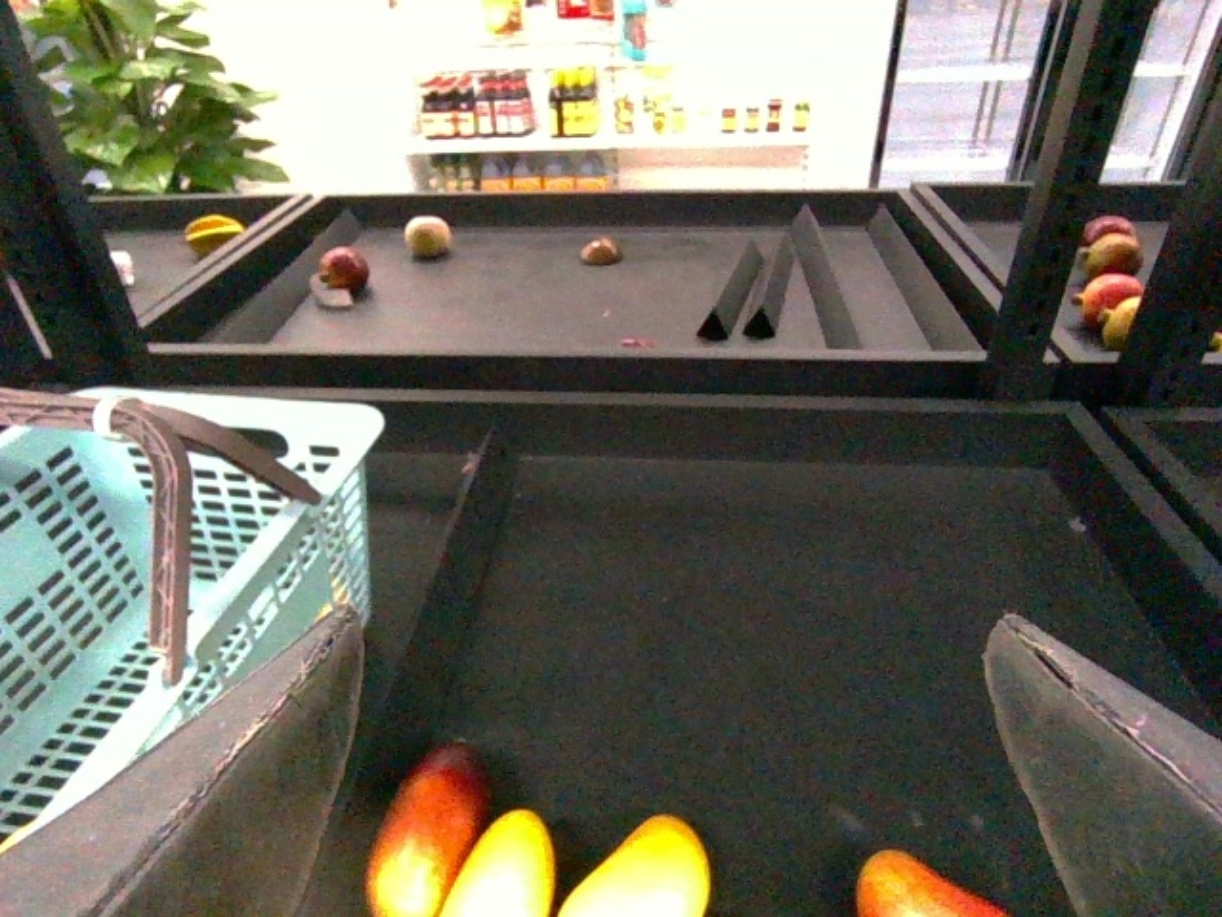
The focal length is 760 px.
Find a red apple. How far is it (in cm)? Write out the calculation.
Pixel: (340, 268)
Endpoints: (319, 262), (369, 274)
Span in pixels = √((369 - 319)² + (274 - 262)²) = 51 px
Actual span ≈ 8.2 cm
Depth = focal length × actual span / span in pixels = 760 × 8.2 / 51 = 122.2 cm
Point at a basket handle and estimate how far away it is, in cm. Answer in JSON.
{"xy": [163, 430], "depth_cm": 37.7}
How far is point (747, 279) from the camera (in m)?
1.248
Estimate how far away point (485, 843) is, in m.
0.448
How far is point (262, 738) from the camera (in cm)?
7.5
